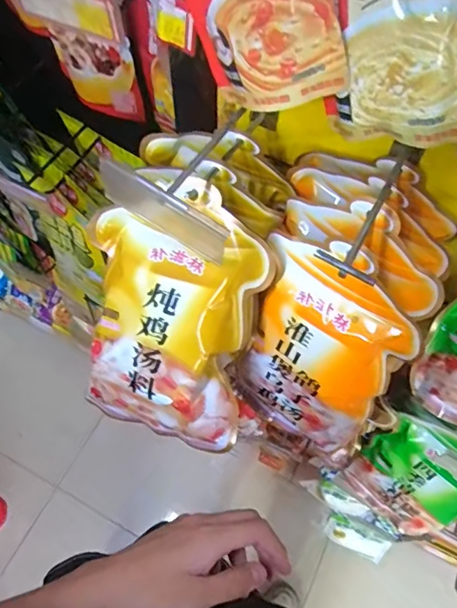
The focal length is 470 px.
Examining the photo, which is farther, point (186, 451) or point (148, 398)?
point (186, 451)

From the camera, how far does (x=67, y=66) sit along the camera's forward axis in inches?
26.75

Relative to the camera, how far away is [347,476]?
0.657 meters

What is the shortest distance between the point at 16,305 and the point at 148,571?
1.286m

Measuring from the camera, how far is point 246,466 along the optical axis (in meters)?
1.369

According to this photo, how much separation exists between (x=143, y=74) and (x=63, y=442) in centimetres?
122.7

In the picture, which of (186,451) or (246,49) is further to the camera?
(186,451)

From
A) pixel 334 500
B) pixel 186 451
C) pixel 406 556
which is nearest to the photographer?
pixel 334 500

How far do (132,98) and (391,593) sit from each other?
1281 millimetres

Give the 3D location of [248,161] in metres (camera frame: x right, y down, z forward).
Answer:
(0.017, -0.123, 0.403)

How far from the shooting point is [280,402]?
17.02 inches

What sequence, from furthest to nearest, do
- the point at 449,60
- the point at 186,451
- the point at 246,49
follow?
the point at 186,451 → the point at 246,49 → the point at 449,60

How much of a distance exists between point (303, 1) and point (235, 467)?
1284 millimetres

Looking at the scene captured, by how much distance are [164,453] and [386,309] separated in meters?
1.333

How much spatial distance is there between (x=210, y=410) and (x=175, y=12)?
298 millimetres

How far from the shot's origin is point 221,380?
38.2cm

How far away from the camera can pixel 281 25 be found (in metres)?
0.268

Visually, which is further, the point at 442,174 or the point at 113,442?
the point at 113,442

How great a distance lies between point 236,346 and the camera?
0.368m

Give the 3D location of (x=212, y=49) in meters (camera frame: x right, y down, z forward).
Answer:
(-0.010, -0.170, 0.313)

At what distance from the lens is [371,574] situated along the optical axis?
4.038 ft

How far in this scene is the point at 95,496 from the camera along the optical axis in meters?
1.442

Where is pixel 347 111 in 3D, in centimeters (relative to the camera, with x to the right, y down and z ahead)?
(7.7, -12.4, 30.1)
